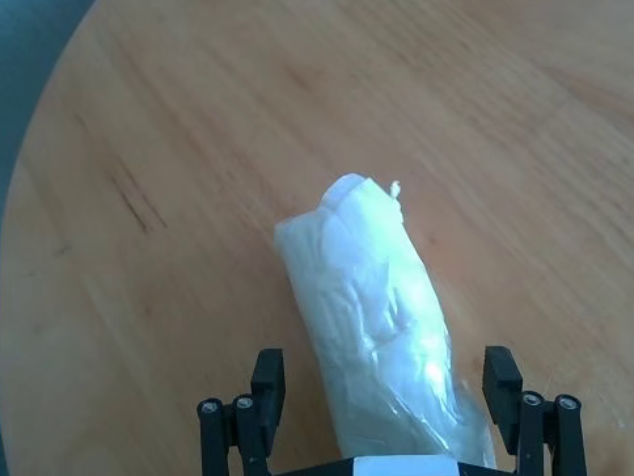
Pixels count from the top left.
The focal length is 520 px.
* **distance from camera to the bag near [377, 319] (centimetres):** 16
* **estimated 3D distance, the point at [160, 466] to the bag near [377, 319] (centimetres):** 11
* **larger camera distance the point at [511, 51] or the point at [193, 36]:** point at [193, 36]
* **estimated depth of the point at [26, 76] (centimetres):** 44
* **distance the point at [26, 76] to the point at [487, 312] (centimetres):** 43
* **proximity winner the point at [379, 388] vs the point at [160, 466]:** point at [379, 388]
